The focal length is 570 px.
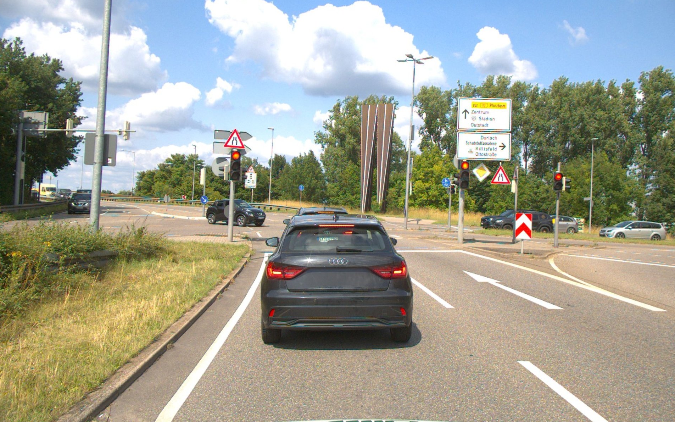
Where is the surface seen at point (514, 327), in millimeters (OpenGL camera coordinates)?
(2279, -1435, -7362)

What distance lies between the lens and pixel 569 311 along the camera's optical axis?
8.69m

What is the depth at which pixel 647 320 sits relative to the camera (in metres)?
8.27

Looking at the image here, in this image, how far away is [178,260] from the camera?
1340 cm

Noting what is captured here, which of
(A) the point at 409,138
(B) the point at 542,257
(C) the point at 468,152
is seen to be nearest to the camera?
(B) the point at 542,257

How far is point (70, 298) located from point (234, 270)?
547 cm

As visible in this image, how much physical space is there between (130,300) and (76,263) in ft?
7.10

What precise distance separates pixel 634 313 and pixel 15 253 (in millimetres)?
8783

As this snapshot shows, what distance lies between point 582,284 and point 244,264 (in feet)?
25.9

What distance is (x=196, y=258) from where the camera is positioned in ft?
47.5

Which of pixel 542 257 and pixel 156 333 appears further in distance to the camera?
pixel 542 257

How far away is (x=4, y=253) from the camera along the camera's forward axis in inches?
275

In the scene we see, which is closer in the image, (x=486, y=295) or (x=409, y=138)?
(x=486, y=295)

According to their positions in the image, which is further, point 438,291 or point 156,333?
point 438,291

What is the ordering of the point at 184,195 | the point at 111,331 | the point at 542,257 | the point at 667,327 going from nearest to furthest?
the point at 111,331, the point at 667,327, the point at 542,257, the point at 184,195

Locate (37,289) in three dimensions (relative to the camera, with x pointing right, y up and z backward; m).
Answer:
(-3.59, -0.89, -6.89)

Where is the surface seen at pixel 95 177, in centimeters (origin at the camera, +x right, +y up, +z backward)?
(-467, 61, -1109)

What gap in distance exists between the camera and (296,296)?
6153 mm

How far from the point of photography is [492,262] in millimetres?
15626

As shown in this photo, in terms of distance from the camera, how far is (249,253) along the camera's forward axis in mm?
17464

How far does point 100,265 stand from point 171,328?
14.2 feet

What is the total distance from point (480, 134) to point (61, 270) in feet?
61.7

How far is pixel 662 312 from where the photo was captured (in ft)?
28.5
